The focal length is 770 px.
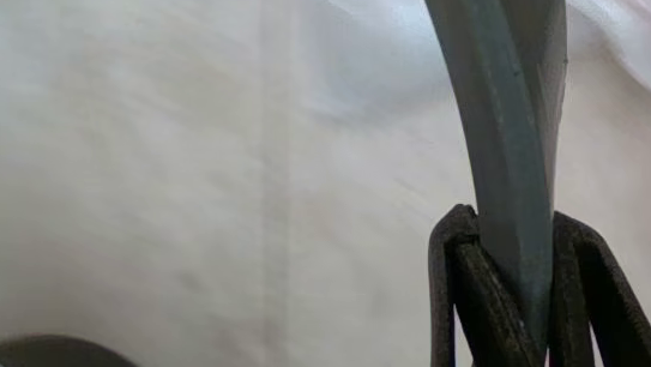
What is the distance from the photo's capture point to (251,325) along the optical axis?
53.0 centimetres

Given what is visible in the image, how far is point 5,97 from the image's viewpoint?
1.849ft

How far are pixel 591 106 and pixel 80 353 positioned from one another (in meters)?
0.372

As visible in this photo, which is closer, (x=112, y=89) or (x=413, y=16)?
(x=413, y=16)

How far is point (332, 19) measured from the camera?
0.459 m

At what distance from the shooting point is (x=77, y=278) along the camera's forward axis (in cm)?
55.2

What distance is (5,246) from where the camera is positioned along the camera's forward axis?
56.1 centimetres

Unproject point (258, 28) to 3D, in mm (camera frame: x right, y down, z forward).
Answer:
(-40, -98, 524)

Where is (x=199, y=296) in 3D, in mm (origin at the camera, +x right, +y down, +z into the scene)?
(-82, 77, 535)

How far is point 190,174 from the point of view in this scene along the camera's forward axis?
53.3 cm

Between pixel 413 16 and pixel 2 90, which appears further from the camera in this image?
pixel 2 90

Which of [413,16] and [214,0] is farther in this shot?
[214,0]

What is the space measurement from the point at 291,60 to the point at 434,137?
10.4 cm

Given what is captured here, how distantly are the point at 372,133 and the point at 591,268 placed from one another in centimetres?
39.4

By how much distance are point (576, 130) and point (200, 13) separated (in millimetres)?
252

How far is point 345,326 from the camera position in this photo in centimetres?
51.7

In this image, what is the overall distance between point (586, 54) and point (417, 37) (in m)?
0.113

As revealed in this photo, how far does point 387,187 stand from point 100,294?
0.208 metres

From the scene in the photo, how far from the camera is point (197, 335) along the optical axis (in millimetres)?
538

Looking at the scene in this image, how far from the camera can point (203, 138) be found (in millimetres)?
531

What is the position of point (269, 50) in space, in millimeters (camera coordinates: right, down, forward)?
(-33, -83, 521)
